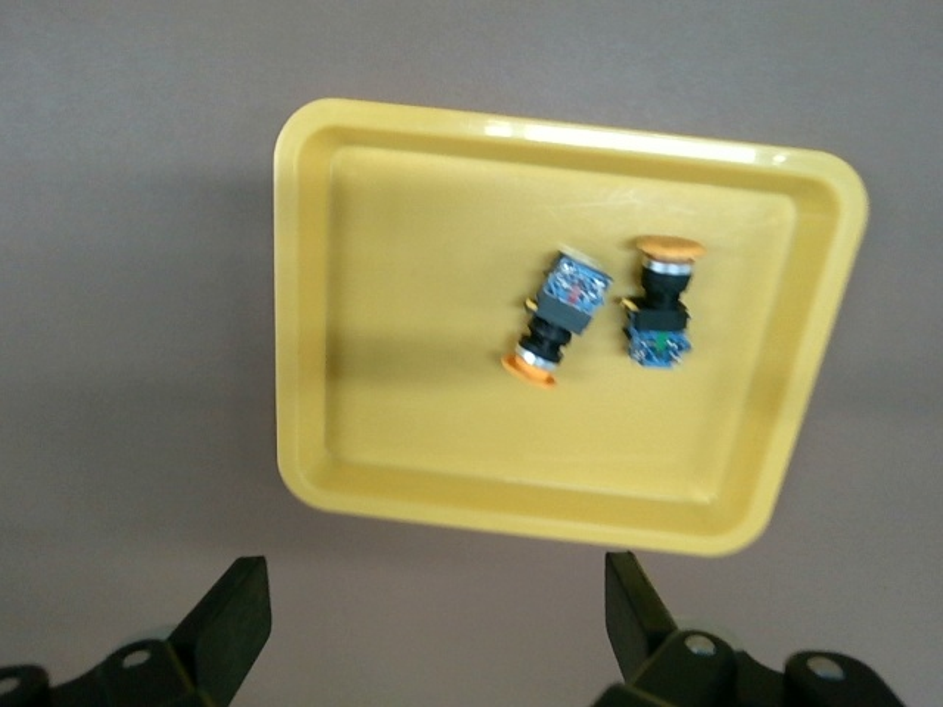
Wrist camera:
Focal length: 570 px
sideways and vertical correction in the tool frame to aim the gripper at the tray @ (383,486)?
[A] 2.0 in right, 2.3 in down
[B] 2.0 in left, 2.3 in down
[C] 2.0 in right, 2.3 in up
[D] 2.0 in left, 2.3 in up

B

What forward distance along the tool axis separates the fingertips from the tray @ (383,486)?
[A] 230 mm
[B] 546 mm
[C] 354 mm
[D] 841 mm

A

